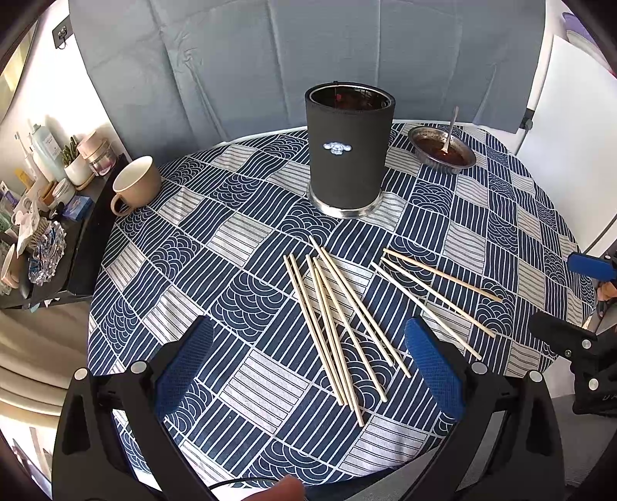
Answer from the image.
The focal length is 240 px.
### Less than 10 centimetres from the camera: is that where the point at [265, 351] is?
no

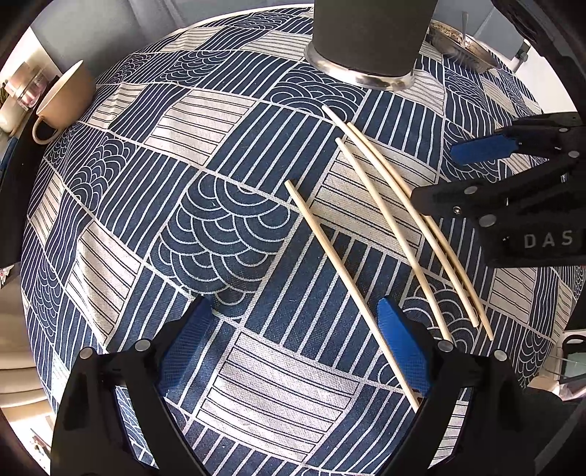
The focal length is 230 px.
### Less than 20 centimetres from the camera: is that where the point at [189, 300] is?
yes

